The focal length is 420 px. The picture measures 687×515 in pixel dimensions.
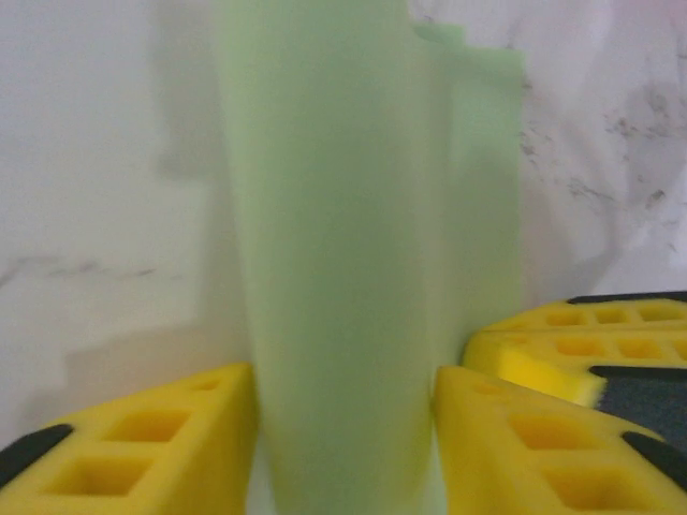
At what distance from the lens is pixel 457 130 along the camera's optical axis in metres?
0.112

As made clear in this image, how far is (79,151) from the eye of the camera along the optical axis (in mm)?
70

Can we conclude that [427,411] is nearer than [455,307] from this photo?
Yes

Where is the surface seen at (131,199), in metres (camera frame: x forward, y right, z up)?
(0.075, -0.038, 0.010)

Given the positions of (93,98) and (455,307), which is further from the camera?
(455,307)

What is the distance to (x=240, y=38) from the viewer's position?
7.6 centimetres

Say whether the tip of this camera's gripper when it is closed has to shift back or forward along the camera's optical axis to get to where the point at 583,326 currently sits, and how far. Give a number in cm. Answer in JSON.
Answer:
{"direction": "forward", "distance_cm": 2.1}

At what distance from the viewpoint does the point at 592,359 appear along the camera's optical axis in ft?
0.324

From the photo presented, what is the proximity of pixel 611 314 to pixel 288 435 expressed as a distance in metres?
0.099

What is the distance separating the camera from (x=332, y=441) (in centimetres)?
8.5

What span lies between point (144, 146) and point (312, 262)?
0.121 ft

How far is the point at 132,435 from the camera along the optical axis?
6.9cm

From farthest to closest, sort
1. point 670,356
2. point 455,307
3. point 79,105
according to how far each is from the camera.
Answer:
point 455,307 > point 670,356 > point 79,105

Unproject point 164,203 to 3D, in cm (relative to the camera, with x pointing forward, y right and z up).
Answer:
(7.8, -3.3, 1.0)

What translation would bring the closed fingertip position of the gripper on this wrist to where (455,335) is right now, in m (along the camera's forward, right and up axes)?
(0.030, 0.033, 0.006)

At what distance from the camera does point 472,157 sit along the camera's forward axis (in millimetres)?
117

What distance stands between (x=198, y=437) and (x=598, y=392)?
0.081 metres

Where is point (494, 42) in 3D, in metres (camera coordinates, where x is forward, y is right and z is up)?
(0.114, 0.042, 0.058)

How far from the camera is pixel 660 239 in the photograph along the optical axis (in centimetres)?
18.4

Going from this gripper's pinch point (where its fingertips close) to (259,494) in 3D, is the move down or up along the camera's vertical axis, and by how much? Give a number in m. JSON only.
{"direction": "down", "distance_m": 0.026}

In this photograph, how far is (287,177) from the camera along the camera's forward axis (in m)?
0.078

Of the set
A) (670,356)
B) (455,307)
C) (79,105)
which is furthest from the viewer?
(455,307)

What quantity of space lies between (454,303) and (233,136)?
7.7 centimetres

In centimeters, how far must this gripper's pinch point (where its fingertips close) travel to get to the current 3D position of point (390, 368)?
1.2

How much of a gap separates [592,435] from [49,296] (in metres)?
0.090

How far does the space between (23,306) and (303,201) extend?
5.1cm

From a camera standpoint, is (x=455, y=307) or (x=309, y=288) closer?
(x=309, y=288)
